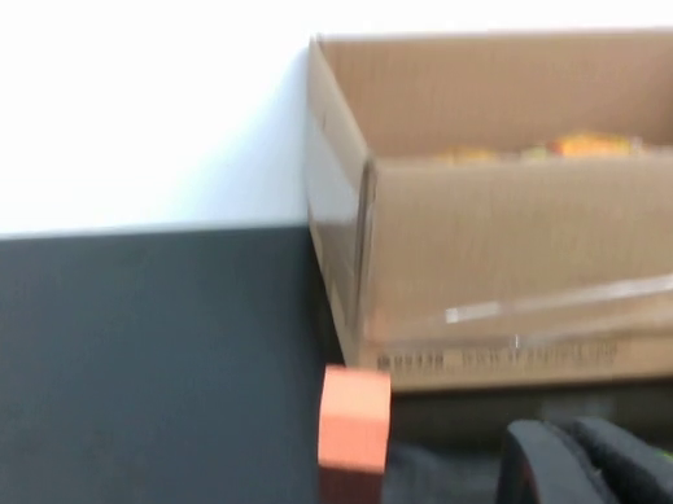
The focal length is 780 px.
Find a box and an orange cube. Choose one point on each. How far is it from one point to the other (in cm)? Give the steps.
Box: at (508, 272), depth ≈ 43.8 cm
Orange cube: at (353, 438), depth ≈ 42.8 cm
Difference in the image plane ≈ 12.6 cm
Depth difference = 43.8 − 42.8 = 1.0 cm
Distance = √(difference in the image plane² + depth difference²) = √(12.6² + 1.0²) = 12.6 cm
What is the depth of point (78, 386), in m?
0.492
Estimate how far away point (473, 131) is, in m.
0.618
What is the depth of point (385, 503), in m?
0.415
